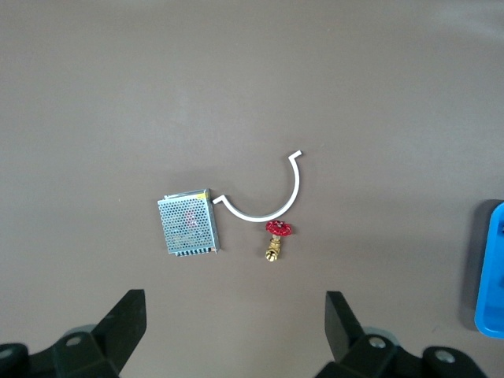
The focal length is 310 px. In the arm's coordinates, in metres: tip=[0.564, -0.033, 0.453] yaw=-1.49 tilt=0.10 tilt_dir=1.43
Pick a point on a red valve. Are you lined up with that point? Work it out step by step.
Red valve: at (277, 227)
Going straight down, the gripper lands at: (271, 207)
Error right in the image ≈ 0.012 m
Error up in the image ≈ -0.035 m
Image right, in the arm's axes = (cos(yaw), sin(yaw)) = (cos(-1.49), sin(-1.49)) = (0.081, -0.997)
Image up, in the arm's axes = (-sin(yaw), cos(yaw)) = (0.997, 0.081)
Move = error right · image right + error up · image up = 0.012 · (0.081, -0.997) + (-0.035) · (0.997, 0.081) = (-0.034, -0.015) m
Target = tip + move = (0.564, -0.033) + (-0.034, -0.015) = (0.530, -0.048) m
Length of the move = √((-0.034)² + (-0.015)²) = 0.037 m
Lined up (within 0.02 m)? 0.037 ≥ 0.02, so no
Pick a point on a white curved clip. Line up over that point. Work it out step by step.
White curved clip: at (250, 218)
Going straight down, the gripper lands at: (271, 207)
Error right in the image ≈ -0.041 m
Error up in the image ≈ -0.019 m
Image right, in the arm's axes = (cos(yaw), sin(yaw)) = (cos(-1.49), sin(-1.49)) = (0.081, -0.997)
Image up, in the arm's axes = (-sin(yaw), cos(yaw)) = (0.997, 0.081)
Move = error right · image right + error up · image up = -0.041 · (0.081, -0.997) + (-0.019) · (0.997, 0.081) = (-0.022, 0.039) m
Target = tip + move = (0.564, -0.033) + (-0.022, 0.039) = (0.542, 0.006) m
Length of the move = √((-0.022)² + 0.039²) = 0.045 m
Lined up before the move (within 0.02 m)? 0.045 ≥ 0.02, so no
